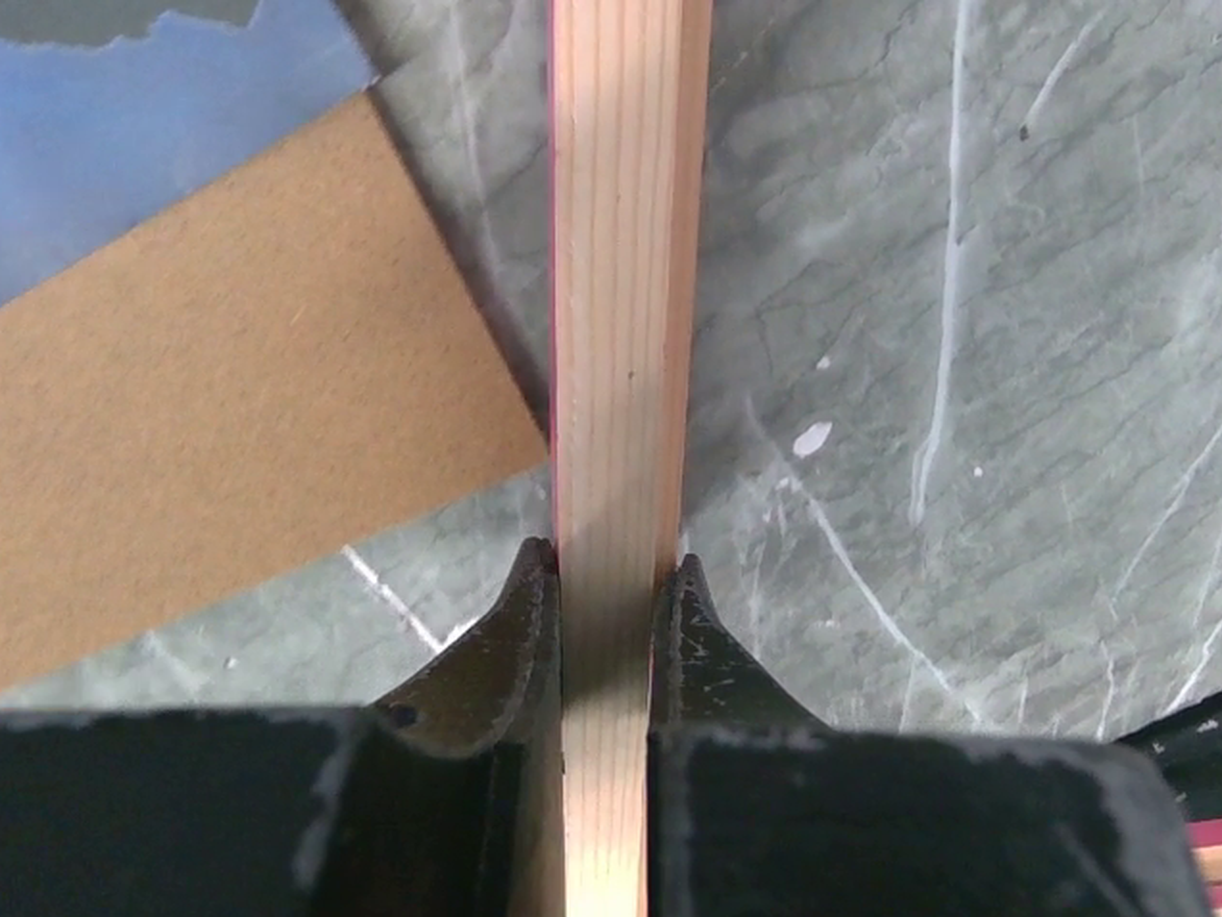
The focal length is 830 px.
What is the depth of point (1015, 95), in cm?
13.3
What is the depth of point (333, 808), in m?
0.032
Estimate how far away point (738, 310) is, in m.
0.142
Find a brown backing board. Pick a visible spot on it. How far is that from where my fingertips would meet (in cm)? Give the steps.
Where the fingertips would meet: pixel (626, 564), depth ≈ 14.9 cm
Brown backing board: pixel (235, 395), depth ≈ 12.9 cm
Forward = object depth - fingertip depth = 12.9 - 14.9 = -2.0 cm
Right of the fingertips ≈ -6.0 cm
Down from the fingertips ≈ -2.9 cm
Distance = √(forward² + right² + down²) = √((-2.0)² + (-6.0)² + (-2.9)²) = 7.0 cm
